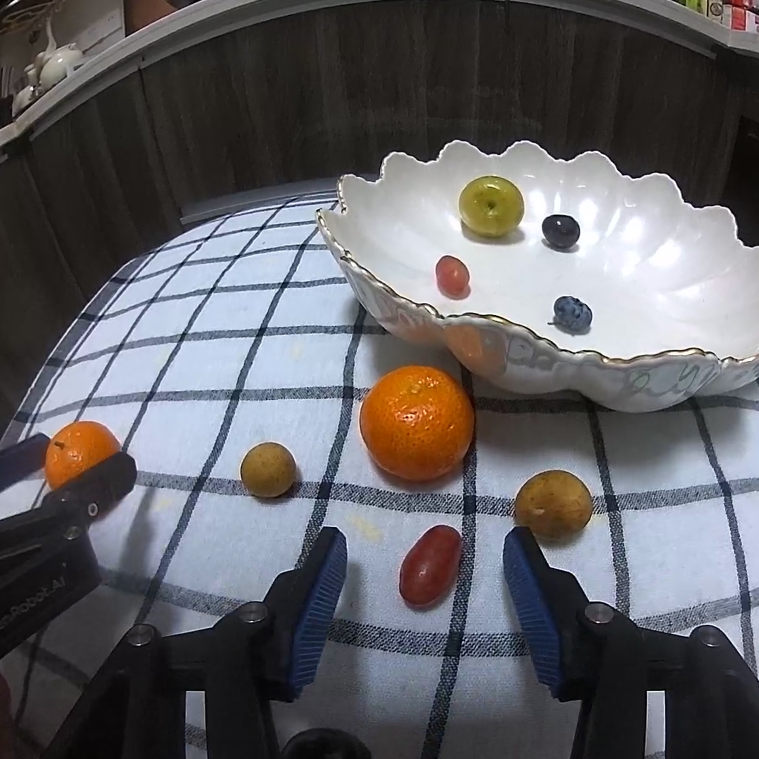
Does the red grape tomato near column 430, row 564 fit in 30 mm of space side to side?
yes
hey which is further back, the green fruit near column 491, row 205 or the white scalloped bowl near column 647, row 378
the green fruit
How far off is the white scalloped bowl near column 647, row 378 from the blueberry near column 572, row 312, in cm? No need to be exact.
9 cm
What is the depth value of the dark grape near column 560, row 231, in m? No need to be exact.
0.25 m
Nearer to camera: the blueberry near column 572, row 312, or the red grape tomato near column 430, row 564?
the red grape tomato
